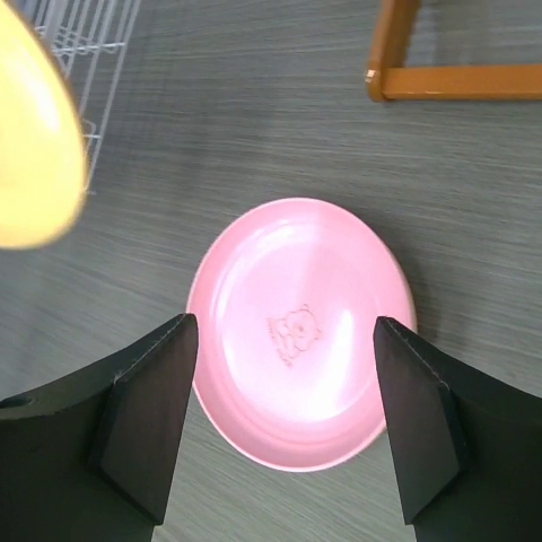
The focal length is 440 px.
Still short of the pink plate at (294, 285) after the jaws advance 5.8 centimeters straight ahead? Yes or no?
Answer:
yes
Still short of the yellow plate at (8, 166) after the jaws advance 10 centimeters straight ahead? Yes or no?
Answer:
yes
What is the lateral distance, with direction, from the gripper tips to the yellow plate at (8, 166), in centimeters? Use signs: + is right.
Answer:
-19.4
